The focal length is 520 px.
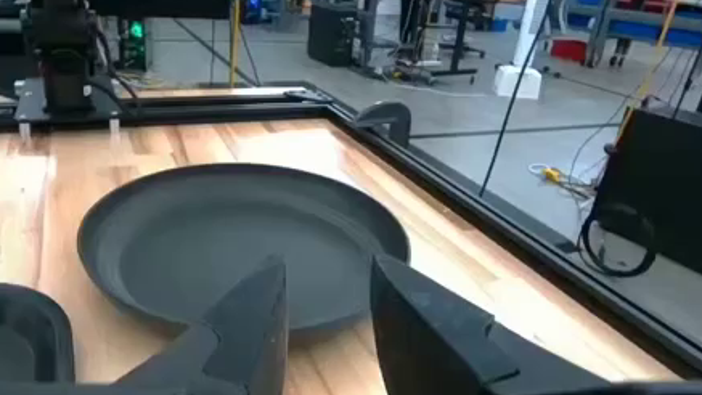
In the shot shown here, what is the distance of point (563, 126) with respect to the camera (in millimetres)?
4239

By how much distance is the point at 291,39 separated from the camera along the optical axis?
600.5 centimetres

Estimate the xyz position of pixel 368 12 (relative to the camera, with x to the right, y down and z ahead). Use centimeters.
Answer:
(16.1, -183.9, 518.6)

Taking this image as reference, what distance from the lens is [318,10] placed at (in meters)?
5.313

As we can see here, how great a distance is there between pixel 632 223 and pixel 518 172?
93.8 centimetres

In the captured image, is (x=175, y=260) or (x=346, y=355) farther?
(x=175, y=260)

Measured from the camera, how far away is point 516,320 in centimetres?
39.7

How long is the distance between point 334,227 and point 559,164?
3231mm

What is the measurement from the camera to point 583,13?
609.0 centimetres

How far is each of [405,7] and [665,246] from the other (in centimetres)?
355.3

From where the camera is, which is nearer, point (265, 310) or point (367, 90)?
point (265, 310)

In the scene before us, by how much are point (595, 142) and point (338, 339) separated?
399.0 cm

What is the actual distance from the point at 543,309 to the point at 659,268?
86.90 inches

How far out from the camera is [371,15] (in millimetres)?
5177

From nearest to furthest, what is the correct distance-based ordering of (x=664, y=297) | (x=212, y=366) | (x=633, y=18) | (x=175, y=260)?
1. (x=212, y=366)
2. (x=175, y=260)
3. (x=664, y=297)
4. (x=633, y=18)

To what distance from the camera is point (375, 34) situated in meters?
5.415

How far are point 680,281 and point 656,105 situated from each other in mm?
774

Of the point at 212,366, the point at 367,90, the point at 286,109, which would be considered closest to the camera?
the point at 212,366

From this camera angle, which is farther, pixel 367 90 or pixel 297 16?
pixel 297 16

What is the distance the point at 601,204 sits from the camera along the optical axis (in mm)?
2448

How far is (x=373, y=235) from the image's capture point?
1.459ft

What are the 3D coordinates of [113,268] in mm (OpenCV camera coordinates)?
(-170, 51, 355)

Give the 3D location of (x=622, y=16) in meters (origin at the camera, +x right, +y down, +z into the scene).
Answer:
(2.760, -1.861, 5.669)
